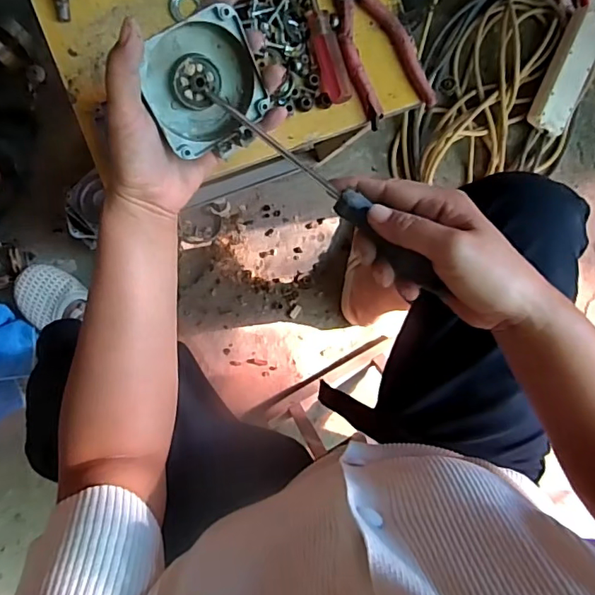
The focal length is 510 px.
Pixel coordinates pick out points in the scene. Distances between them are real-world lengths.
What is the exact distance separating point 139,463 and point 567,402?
299 millimetres

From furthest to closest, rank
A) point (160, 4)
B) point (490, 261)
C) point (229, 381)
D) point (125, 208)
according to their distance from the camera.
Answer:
point (229, 381) > point (160, 4) > point (125, 208) > point (490, 261)

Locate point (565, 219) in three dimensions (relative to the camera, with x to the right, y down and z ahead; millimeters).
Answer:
(250, -73, 489)

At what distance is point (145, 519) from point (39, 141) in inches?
29.84

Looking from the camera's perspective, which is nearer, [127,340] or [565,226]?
[127,340]

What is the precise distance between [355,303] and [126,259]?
562 millimetres

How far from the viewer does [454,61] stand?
96.9cm

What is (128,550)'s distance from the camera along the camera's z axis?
0.297 metres

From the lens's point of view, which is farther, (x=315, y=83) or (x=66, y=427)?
(x=315, y=83)

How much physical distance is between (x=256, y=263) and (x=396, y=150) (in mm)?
337

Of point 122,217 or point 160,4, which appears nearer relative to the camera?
point 122,217

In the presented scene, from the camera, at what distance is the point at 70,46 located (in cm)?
44.7

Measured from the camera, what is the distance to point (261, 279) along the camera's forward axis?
3.043 ft

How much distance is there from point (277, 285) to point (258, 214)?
133mm

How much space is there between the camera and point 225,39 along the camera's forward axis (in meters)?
0.359

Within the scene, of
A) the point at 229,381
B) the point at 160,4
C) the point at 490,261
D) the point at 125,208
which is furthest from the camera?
the point at 229,381

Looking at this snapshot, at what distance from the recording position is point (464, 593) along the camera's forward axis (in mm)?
238

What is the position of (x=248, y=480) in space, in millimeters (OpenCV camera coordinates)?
(-53, 193, 545)

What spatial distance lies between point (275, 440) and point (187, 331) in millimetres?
400

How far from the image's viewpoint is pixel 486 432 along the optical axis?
0.537 m

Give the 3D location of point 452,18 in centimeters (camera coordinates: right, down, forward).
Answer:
(29.1, -52.7, 96.6)

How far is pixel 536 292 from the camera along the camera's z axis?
32.3 cm

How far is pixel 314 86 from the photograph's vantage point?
48.9 cm
